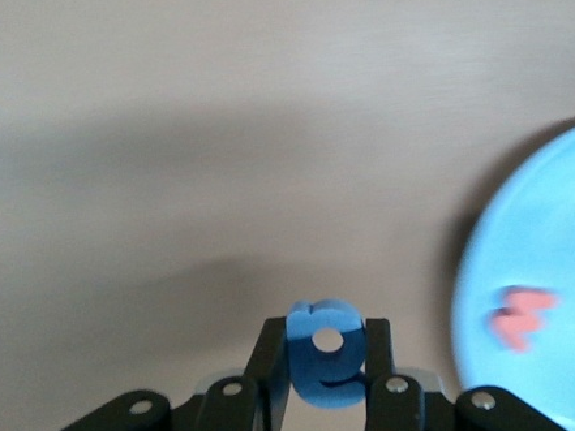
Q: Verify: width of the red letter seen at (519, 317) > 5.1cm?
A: no
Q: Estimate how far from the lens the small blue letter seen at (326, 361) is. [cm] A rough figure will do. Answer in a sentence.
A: It's roughly 14cm from the lens.
